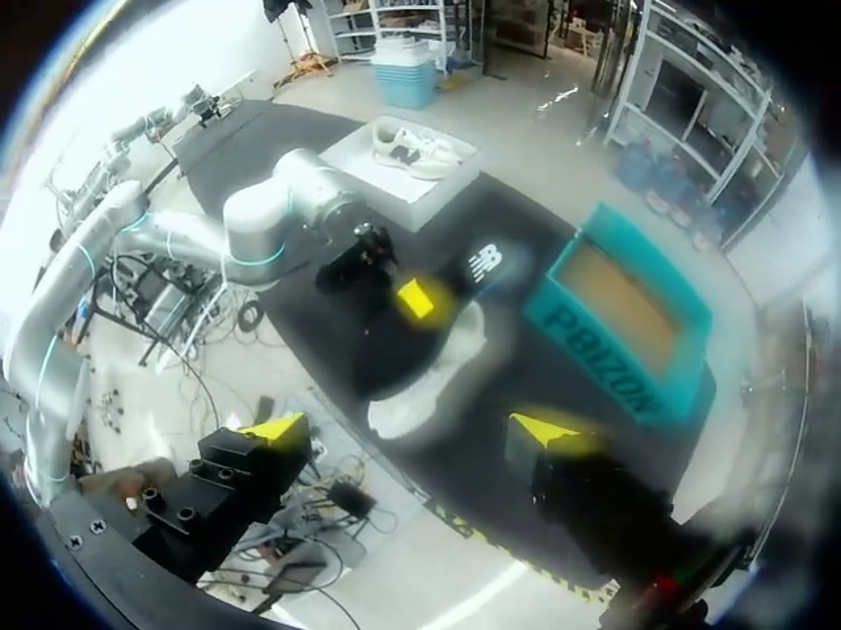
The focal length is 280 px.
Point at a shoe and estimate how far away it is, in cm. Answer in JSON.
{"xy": [427, 386], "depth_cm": 45.1}
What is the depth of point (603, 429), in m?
0.452
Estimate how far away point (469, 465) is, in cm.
46.7
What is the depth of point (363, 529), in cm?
94.9
